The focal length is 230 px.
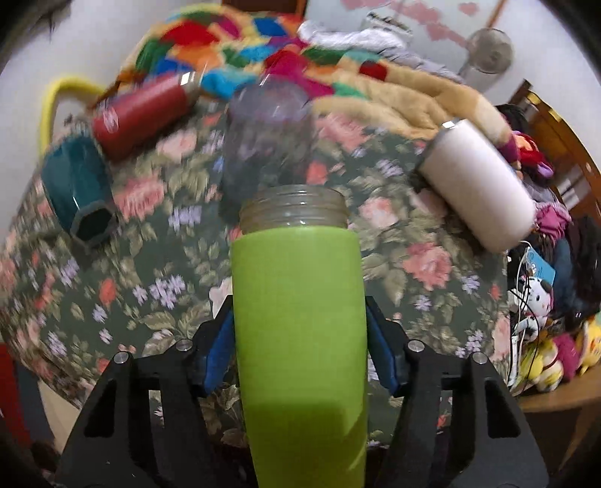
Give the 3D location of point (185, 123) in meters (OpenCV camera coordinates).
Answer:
(-0.132, -0.135, 0.215)

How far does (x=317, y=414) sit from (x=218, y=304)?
10.2cm

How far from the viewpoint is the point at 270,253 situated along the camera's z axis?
0.286 feet

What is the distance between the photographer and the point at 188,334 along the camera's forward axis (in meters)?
0.14

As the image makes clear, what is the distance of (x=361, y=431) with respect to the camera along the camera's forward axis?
0.08m

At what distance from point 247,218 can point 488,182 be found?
210 millimetres

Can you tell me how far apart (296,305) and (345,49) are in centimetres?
77.8

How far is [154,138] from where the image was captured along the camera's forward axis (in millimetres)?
202

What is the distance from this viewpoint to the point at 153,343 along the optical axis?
0.420 feet

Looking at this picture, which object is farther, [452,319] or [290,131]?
[452,319]

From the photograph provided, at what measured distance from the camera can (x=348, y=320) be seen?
0.09 metres

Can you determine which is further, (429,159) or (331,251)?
(429,159)

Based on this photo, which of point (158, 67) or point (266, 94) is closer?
point (266, 94)

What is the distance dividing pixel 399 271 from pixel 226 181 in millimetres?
162

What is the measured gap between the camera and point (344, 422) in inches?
2.93

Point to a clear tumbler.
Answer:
(269, 139)

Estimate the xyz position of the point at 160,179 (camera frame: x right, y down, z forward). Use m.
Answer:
(-0.131, -0.059, 0.182)

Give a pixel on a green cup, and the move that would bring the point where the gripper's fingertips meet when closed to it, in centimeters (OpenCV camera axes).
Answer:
(301,330), offset (0.0, -0.2, -5.0)

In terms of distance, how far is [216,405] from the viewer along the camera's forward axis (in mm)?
120
